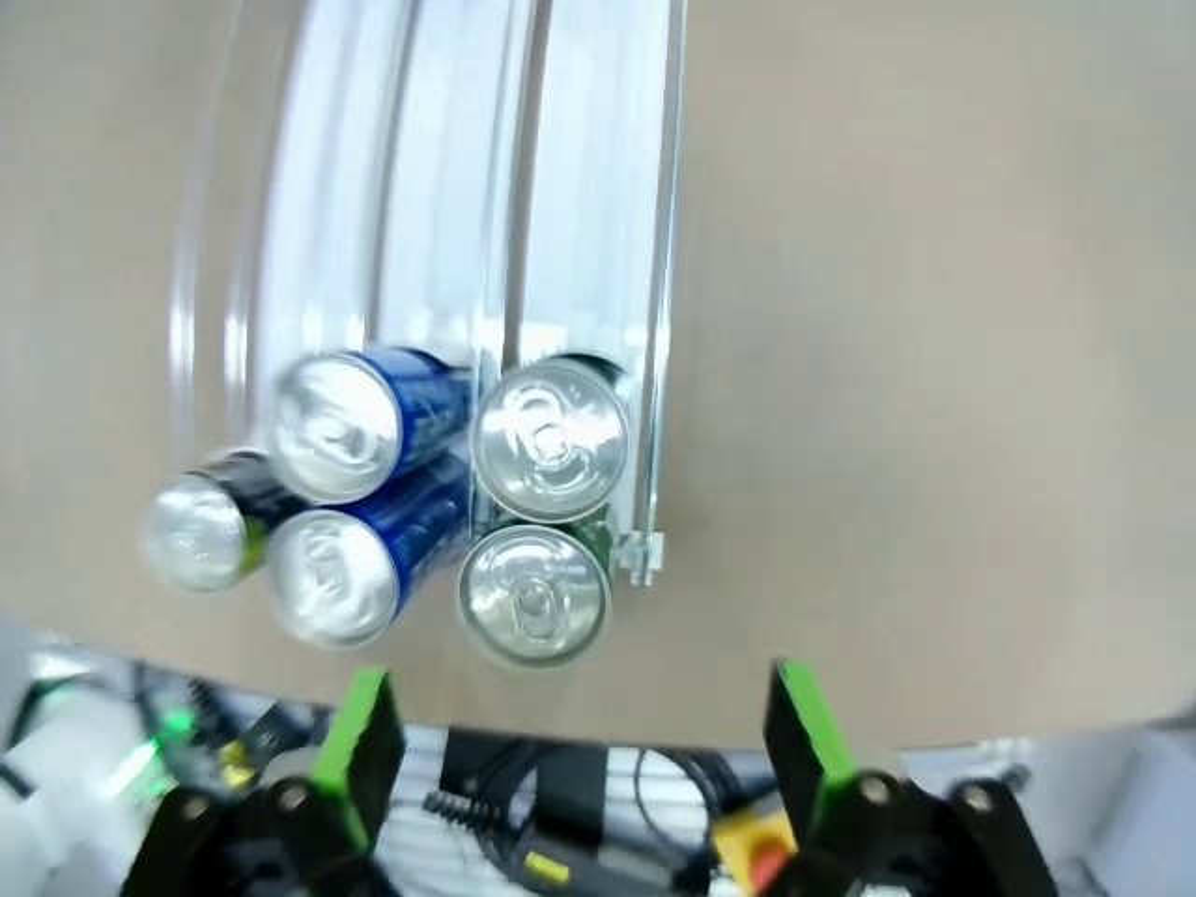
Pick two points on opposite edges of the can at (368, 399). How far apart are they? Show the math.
True size ≈ 4.6 cm
Edge pixels: (363, 351), (378, 487)
Size in the image = √((378 − 363)² + (487 − 351)²) = 137 px
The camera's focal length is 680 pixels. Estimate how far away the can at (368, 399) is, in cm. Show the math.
Depth = focal length × true size ÷ size in the image = 680 × 4.6 ÷ 137 = 22.8 cm
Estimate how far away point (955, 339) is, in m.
0.34
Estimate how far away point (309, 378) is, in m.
0.21
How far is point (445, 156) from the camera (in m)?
0.33
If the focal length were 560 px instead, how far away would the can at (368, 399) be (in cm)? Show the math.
Depth = focal length × true size ÷ size in the image = 560 × 4.6 ÷ 137 = 18.8 cm
